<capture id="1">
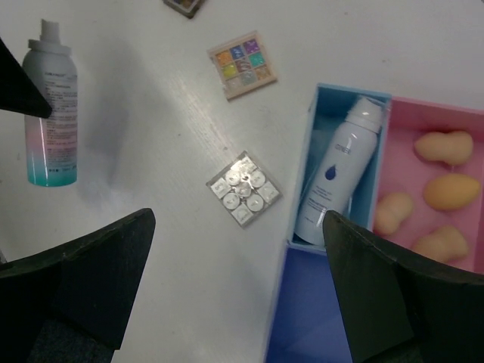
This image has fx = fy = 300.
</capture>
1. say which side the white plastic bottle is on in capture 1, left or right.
left
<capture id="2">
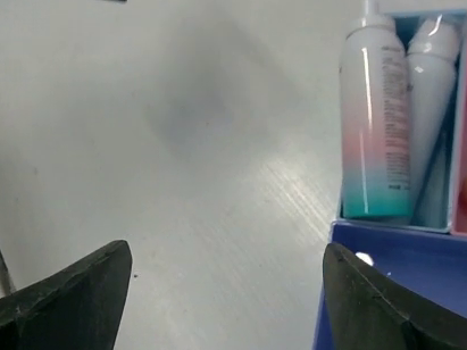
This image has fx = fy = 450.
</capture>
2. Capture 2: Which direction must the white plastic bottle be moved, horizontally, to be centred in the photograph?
left
